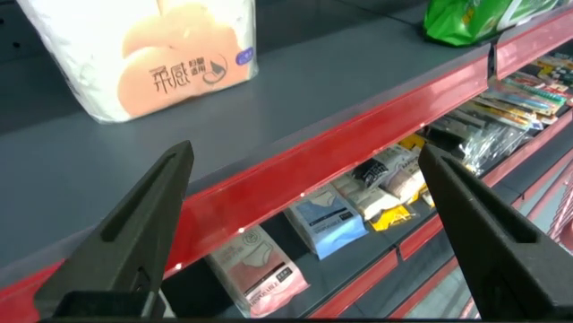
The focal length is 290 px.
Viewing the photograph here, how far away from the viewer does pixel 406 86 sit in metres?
0.276

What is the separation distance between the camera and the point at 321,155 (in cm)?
23.7

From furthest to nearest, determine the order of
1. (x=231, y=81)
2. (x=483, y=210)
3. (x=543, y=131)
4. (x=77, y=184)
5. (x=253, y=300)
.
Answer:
1. (x=543, y=131)
2. (x=253, y=300)
3. (x=231, y=81)
4. (x=77, y=184)
5. (x=483, y=210)

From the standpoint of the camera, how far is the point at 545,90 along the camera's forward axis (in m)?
1.023

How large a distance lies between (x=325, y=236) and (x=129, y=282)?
561 millimetres

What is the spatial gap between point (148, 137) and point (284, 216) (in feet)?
1.625

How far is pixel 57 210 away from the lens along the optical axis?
0.184 m

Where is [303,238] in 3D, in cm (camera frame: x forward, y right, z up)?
(63.8, 4.0, -15.7)

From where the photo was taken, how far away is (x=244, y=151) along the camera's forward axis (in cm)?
21.0

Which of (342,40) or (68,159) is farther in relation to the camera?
(342,40)

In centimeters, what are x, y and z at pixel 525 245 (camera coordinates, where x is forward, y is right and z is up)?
(7.6, 6.2, -2.1)

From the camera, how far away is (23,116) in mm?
258

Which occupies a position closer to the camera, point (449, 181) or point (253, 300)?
point (449, 181)

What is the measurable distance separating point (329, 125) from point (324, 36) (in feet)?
0.621

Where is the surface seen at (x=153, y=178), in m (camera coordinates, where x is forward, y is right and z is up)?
(0.103, -0.046, -0.004)

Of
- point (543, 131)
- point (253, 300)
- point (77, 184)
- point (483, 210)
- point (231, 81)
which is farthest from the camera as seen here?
point (543, 131)

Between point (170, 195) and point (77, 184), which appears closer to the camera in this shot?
point (170, 195)

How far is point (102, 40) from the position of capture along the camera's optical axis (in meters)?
0.202

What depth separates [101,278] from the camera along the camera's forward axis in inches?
2.63

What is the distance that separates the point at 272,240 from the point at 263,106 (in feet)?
1.355

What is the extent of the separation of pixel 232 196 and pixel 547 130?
1.090m

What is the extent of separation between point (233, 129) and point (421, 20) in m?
0.338

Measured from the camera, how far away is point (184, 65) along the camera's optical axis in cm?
24.3
